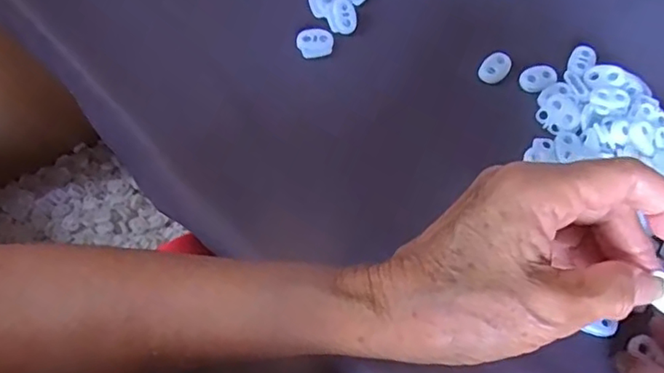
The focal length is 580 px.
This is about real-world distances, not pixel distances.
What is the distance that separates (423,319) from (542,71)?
204 mm

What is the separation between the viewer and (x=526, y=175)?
0.22 metres

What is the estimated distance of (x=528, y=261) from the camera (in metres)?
0.22

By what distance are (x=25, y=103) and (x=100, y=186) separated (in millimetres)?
143

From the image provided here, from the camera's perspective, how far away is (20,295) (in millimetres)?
247

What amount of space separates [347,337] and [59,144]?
747 mm

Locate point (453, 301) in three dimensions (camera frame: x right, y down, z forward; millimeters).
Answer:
(45, 42, 212)

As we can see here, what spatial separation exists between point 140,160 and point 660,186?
10.41 inches

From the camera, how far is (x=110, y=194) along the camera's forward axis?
31.45 inches

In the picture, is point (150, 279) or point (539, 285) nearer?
point (539, 285)

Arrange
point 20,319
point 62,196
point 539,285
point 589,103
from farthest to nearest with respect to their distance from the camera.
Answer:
point 62,196 → point 589,103 → point 20,319 → point 539,285

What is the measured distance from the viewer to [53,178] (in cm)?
84.4

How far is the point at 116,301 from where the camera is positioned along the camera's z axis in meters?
0.24

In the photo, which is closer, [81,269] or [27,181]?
[81,269]

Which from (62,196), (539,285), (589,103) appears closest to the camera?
(539,285)

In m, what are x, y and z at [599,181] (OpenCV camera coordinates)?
(0.102, -0.002, 0.220)

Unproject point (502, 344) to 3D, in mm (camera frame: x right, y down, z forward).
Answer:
(63, 58, 214)

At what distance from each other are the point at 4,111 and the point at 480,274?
28.73 inches

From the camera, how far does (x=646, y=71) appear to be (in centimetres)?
36.8

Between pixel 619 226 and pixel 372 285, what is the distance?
106 millimetres

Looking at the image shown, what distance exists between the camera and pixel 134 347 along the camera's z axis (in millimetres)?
244

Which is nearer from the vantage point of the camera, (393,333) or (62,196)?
(393,333)

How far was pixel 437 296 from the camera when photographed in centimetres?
21.3
